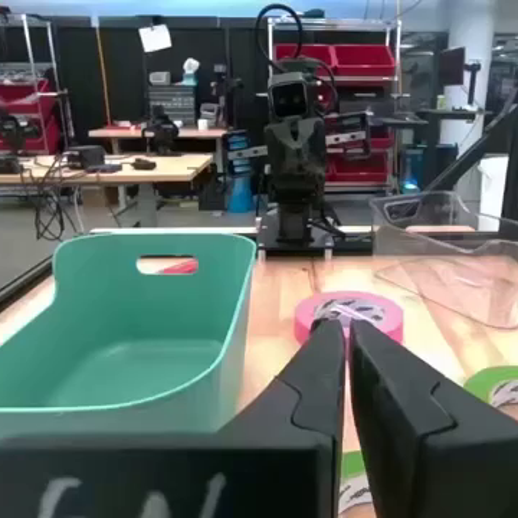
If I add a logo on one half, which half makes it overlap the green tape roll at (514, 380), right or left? right
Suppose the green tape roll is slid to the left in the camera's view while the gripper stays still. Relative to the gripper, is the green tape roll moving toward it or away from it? toward it
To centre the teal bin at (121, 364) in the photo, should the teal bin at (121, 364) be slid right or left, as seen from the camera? right
